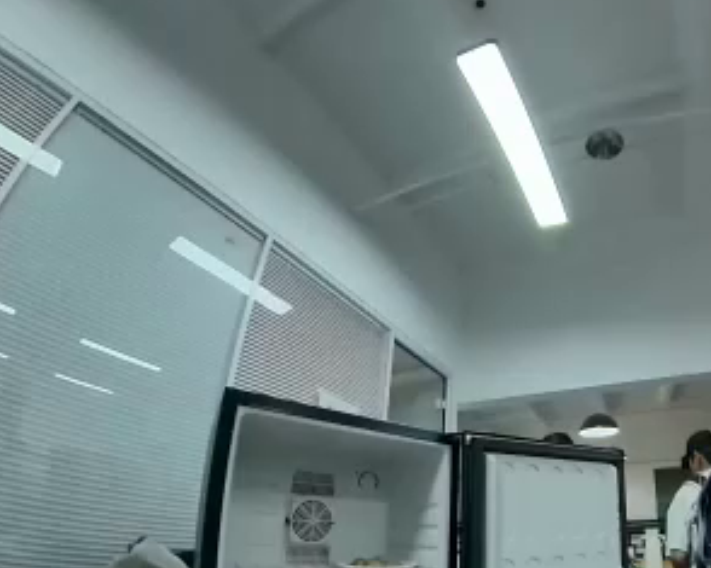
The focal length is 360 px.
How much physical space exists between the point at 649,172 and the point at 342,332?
2.667 metres

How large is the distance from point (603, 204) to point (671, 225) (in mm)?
717

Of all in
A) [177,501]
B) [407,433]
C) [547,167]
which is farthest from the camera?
[547,167]

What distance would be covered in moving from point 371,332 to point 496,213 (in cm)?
159.4

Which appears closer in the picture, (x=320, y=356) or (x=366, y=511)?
(x=366, y=511)

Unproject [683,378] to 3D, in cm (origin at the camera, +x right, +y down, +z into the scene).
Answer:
(244.9, 55.3, 199.5)

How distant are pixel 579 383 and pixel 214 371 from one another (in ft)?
8.618

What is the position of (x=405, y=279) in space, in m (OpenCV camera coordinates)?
(0.408, -0.048, 3.139)

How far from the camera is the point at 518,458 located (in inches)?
22.38

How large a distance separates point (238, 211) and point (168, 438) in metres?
1.175

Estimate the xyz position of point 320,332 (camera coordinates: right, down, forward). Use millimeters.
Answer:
(-214, 283, 2246)

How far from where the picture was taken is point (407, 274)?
3.175m

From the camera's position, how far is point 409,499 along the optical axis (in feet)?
2.094

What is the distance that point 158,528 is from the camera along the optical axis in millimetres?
1192

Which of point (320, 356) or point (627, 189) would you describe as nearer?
point (320, 356)

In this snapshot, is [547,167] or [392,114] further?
[392,114]

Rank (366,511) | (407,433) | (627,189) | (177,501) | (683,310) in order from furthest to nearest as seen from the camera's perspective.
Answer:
(627,189), (683,310), (177,501), (366,511), (407,433)

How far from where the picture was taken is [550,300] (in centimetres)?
308.9

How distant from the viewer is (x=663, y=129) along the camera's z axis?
2.130 meters

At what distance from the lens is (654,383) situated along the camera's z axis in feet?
6.989

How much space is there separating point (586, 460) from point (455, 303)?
3.119m

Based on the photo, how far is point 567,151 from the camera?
2.546 m

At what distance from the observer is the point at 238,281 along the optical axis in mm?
1929
